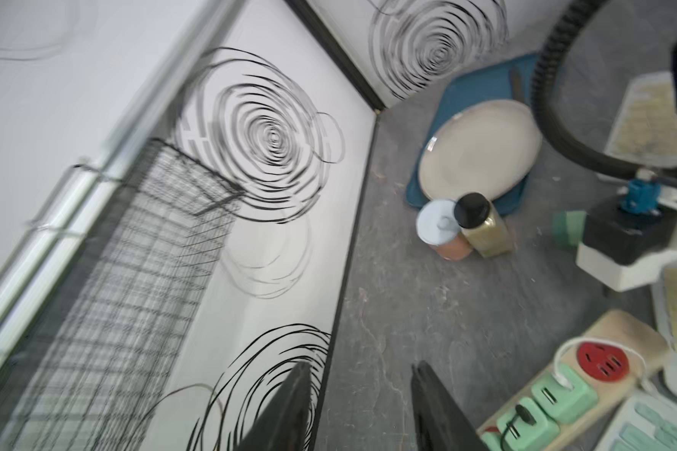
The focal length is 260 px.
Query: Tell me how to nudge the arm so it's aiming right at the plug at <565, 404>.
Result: right by 16.8 centimetres, down by 13.3 centimetres
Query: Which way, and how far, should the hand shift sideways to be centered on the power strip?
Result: right by 24.9 centimetres
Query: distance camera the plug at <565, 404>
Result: 21.3 centimetres
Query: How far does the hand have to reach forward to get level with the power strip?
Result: 11.7 centimetres
